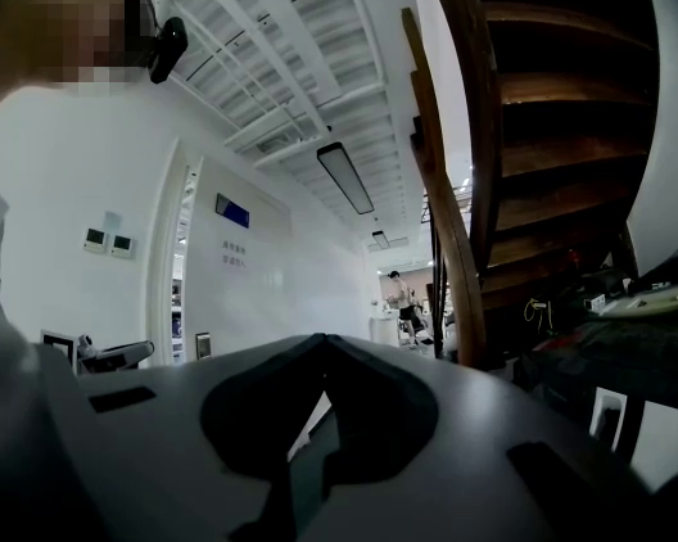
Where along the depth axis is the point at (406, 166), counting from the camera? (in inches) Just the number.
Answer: 67.0
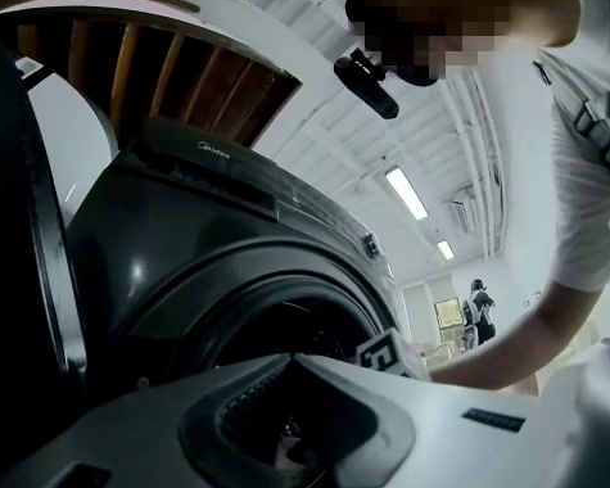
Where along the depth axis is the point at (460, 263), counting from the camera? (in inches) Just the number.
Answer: 183.4
